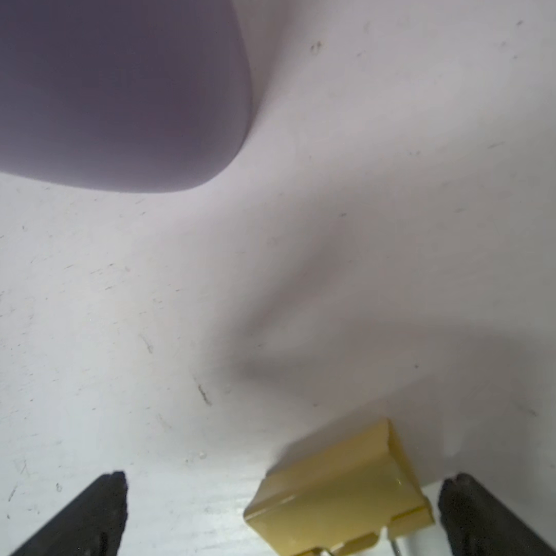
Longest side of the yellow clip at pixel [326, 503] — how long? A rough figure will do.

0.05m.

